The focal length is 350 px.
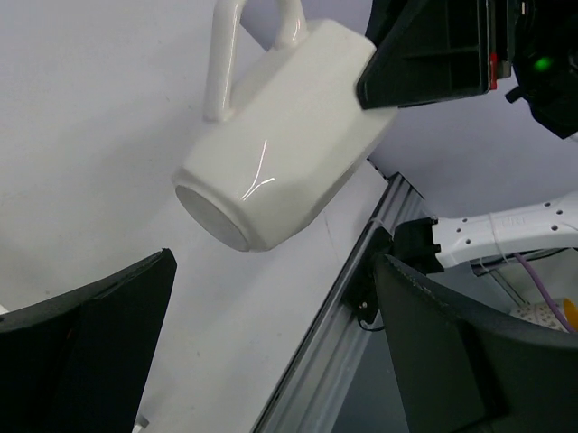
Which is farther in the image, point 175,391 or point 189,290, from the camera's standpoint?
point 189,290

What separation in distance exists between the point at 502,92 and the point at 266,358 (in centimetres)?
60.2

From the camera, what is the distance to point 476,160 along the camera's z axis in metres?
0.72

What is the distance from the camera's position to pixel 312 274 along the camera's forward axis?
0.57 m

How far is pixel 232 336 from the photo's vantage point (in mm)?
462

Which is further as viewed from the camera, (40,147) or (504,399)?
(40,147)

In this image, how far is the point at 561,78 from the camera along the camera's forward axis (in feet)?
0.83

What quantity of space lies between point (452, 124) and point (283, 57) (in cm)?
63.2

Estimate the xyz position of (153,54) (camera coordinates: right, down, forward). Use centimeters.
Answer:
(-22.2, -27.1, 57.7)

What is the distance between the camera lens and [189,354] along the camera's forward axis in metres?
0.42

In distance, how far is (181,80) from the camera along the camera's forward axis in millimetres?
588

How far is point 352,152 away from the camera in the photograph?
0.18 m

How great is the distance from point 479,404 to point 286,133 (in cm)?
12.6

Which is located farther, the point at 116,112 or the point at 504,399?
the point at 116,112

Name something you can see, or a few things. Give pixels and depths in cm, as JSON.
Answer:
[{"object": "mug", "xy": [280, 153], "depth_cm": 16.0}]

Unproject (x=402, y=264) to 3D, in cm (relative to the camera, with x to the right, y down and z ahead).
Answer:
(4.2, 1.7, 13.0)

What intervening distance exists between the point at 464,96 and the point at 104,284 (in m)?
0.20

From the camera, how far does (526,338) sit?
0.211 feet
